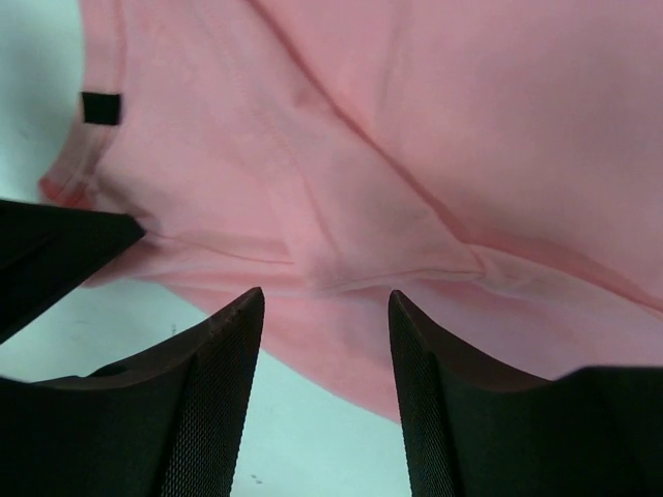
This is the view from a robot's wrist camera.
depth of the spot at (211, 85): 18.4 cm.
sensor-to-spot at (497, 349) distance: 18.5 cm.
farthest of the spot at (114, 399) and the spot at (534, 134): The spot at (534, 134).
